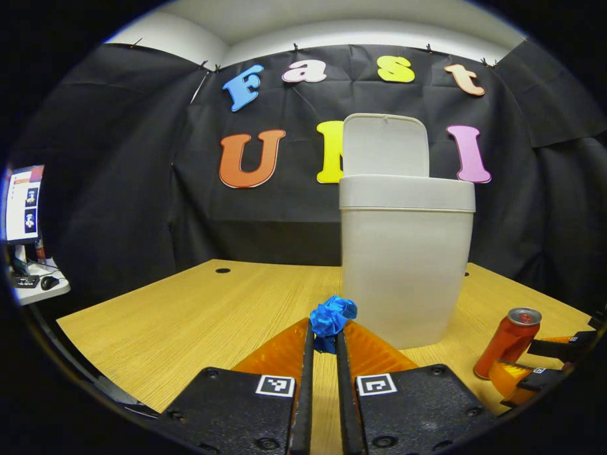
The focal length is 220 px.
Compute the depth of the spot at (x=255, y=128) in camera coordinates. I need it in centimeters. 84.0 centimeters.
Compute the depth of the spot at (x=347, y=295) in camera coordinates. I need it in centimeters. 26.9 centimeters.
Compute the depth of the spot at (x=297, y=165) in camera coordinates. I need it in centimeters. 79.7 centimeters.
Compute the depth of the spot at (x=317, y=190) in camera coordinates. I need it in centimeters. 77.6 centimeters.
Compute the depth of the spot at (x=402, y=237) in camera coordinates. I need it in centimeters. 22.8 centimeters.
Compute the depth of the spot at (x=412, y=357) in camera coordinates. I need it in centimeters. 23.2 centimeters.
